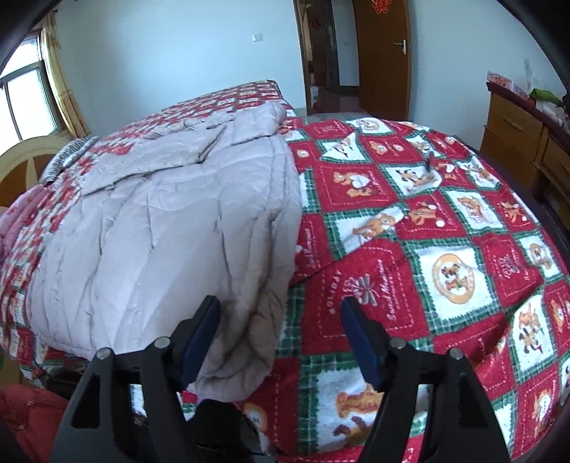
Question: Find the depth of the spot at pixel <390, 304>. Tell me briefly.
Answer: It's roughly 0.134 m from the lens.

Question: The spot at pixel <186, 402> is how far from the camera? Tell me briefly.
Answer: About 0.105 m.

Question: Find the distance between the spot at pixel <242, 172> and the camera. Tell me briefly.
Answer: I'd say 0.211 m.

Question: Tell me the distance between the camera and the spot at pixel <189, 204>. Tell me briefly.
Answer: Roughly 0.216 m.

